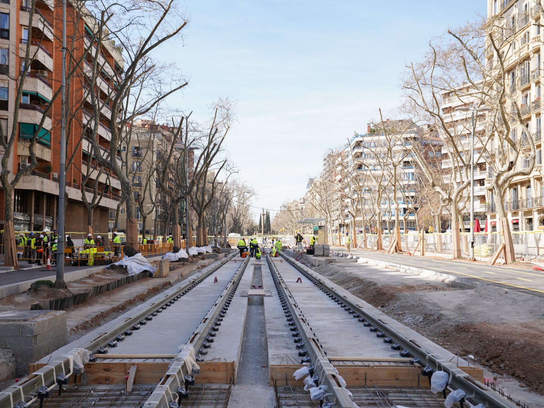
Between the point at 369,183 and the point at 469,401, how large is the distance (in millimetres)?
76704

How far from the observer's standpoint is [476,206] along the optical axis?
77.6m

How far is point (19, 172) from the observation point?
68.3 ft

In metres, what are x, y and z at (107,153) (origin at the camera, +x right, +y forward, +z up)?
(-17.86, 52.38, 5.45)

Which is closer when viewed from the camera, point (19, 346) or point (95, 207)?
point (19, 346)

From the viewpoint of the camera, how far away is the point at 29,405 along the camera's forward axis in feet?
16.1

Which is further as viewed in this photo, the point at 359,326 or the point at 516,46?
the point at 516,46

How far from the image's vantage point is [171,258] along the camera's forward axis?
29.5 meters

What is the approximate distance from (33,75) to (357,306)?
37586mm

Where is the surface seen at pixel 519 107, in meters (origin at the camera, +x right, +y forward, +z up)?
(23.27, 46.17, 9.09)

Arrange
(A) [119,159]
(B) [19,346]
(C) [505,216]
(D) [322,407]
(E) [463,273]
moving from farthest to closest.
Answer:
(A) [119,159] → (C) [505,216] → (E) [463,273] → (B) [19,346] → (D) [322,407]

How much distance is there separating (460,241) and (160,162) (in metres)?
24.9

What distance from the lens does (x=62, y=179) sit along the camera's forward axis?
47.5 feet

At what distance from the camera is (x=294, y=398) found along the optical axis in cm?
553

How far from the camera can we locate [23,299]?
1220cm

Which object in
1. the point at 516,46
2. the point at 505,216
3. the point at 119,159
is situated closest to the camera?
the point at 505,216

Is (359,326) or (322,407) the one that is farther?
(359,326)

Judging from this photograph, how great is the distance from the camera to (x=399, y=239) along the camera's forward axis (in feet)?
149

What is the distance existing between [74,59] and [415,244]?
34.1m

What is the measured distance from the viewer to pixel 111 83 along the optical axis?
5018 cm

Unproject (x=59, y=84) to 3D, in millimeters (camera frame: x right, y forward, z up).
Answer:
(-19552, 44403, 10973)

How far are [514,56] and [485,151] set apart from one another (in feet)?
53.3

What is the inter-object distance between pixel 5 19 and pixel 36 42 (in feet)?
15.5
